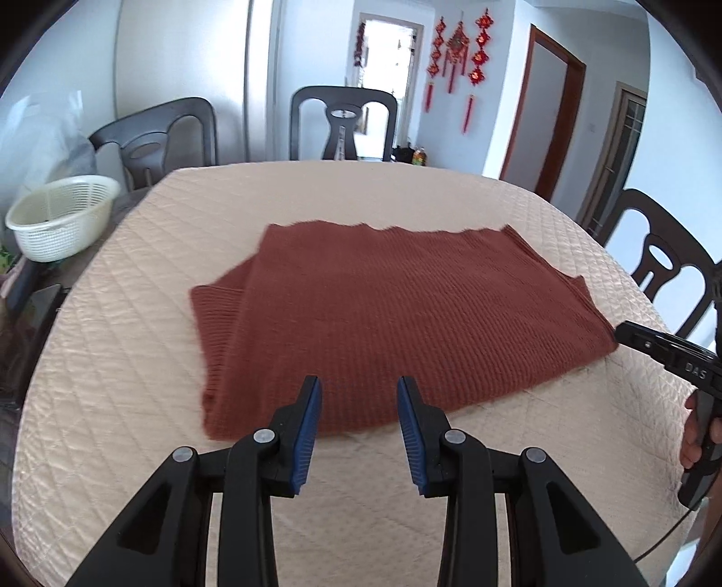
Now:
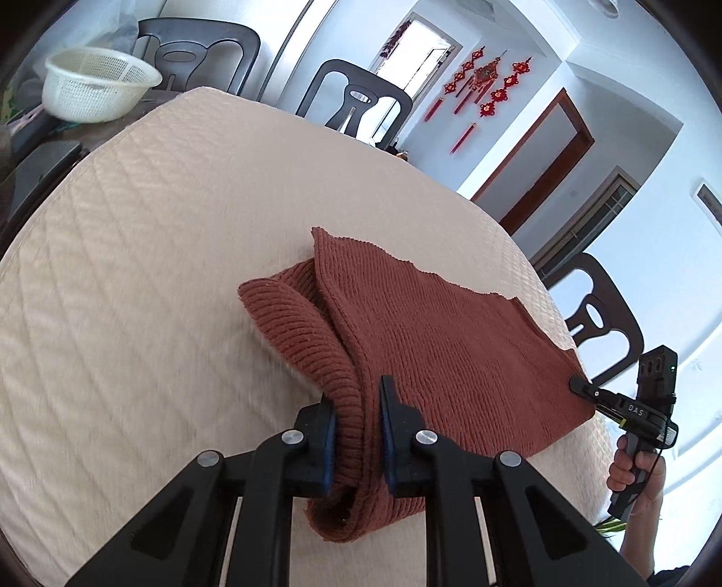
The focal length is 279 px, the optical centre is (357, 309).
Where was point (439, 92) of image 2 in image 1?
[426, 78]
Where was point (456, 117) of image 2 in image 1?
[453, 96]
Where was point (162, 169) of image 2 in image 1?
[128, 287]
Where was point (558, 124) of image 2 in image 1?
[546, 63]
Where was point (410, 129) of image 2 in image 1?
[417, 125]
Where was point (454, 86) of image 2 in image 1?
[435, 66]
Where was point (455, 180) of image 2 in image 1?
[478, 159]
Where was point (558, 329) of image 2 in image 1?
[628, 293]
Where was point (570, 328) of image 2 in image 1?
[640, 279]
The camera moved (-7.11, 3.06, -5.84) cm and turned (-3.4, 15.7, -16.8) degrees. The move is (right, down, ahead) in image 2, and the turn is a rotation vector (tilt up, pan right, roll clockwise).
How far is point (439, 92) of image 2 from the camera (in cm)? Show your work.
Same point in image 1: (426, 78)
Lens distortion: too large to triangulate
Depth by eye: about 272.1 cm
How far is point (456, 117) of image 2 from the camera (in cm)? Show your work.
Same point in image 1: (453, 96)
Lens distortion: too large to triangulate
Depth by eye: about 247.5 cm
